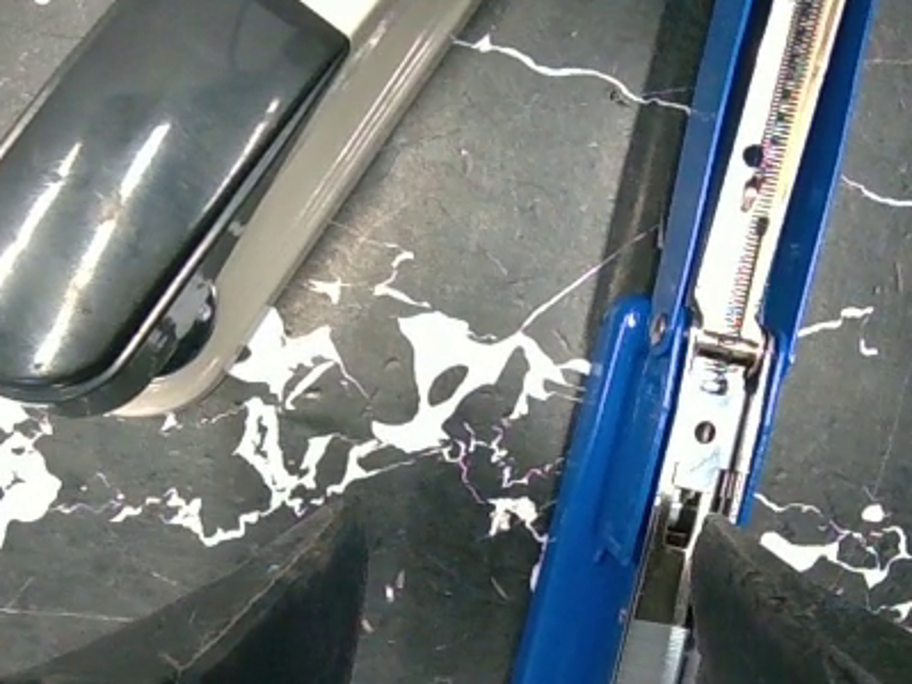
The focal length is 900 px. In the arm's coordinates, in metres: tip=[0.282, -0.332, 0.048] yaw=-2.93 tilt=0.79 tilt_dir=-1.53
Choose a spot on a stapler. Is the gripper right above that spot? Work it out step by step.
Stapler: pixel (110, 259)
Going straight down, the gripper lands at: (500, 500)
Gap right in the picture ~ -0.056 m
Gap up in the picture ~ 0.042 m
Picture right, in the arm's axes = (cos(yaw), sin(yaw)) = (cos(-2.93), sin(-2.93)) = (-0.978, -0.210)
Picture up, in the arm's axes = (-sin(yaw), cos(yaw)) = (0.210, -0.978)
Move = gap right * picture right + gap up * picture up = -0.056 * (-0.978, -0.210) + 0.042 * (0.210, -0.978) = (0.064, -0.029) m
New position = tip + move = (0.282, -0.332) + (0.064, -0.029) = (0.346, -0.361) m
Length of the move = sqrt(0.064**2 + (-0.029)**2) = 0.070 m
Lined up (within 0.02 m)? 0.070 >= 0.02, so no
